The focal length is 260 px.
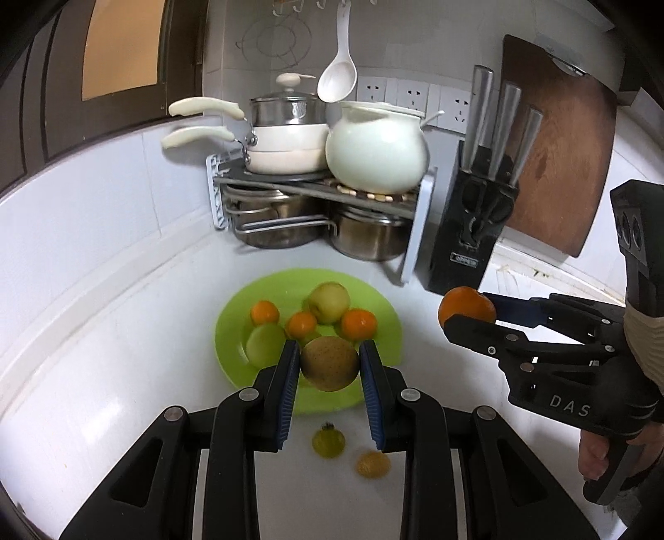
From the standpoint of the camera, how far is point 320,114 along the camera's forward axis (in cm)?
37.3

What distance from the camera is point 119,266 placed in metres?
0.32

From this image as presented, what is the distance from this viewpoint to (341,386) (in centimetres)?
11.0

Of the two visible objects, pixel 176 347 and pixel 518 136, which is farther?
pixel 518 136

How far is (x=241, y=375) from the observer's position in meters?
0.24

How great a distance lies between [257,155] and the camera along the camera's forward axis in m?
0.38

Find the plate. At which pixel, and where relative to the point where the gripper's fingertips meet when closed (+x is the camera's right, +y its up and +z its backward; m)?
[233, 315], offset (-0.119, -0.006, -0.170)

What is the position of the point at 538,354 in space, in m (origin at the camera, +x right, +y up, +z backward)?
(0.097, -0.033, -0.086)

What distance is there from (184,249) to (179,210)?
0.08 meters

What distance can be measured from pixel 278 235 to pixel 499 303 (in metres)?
0.36

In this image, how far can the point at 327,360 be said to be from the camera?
109mm

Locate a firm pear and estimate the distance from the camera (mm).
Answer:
(329,364), 108 mm

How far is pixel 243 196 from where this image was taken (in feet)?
1.27

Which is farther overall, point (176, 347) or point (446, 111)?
point (446, 111)

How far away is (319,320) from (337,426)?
0.418 ft

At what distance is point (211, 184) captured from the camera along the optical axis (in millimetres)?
432

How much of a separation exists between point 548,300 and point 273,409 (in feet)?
0.61

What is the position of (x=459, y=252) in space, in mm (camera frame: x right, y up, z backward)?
(189, 44, -335)

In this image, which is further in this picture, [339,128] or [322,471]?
[339,128]
